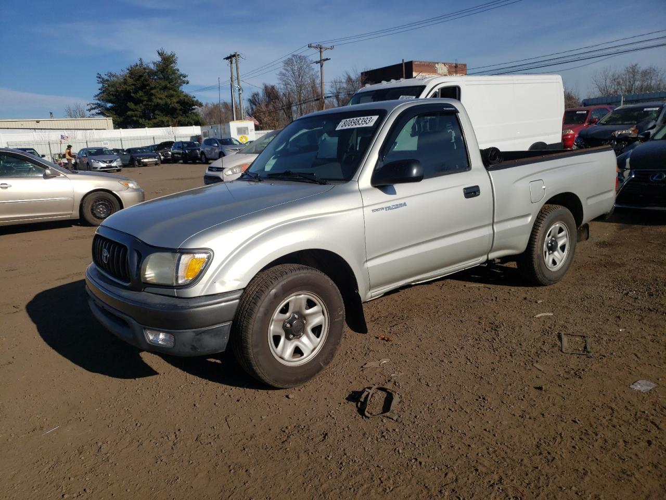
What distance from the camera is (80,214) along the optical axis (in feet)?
30.7

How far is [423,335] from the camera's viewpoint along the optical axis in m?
4.14

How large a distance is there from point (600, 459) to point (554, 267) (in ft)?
9.51

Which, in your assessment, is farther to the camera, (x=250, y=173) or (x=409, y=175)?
(x=250, y=173)

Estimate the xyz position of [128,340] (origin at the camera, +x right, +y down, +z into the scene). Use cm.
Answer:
(-126, 56, 314)

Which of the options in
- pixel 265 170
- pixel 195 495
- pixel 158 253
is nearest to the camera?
pixel 195 495

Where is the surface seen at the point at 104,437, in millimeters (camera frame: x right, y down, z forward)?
(-1321, 1083, 2938)

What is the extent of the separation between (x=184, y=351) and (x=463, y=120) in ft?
9.97

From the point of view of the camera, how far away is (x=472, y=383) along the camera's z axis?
335 centimetres

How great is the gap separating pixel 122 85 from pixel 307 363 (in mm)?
67596

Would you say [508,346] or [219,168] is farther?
[219,168]

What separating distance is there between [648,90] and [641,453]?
73.6m

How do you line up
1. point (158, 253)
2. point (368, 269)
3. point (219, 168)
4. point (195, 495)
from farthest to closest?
point (219, 168)
point (368, 269)
point (158, 253)
point (195, 495)

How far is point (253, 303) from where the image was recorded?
3027 mm

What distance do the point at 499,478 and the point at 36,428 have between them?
2651 millimetres

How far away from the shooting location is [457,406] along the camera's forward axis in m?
3.08

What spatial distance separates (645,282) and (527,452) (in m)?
3.41

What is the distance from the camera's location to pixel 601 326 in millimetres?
4137

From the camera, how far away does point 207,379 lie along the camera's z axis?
11.7ft

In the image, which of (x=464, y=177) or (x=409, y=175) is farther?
(x=464, y=177)

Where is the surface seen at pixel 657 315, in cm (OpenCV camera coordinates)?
(273, 55, 428)

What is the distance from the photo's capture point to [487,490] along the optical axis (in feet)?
7.75

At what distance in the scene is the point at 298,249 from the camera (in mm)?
3246
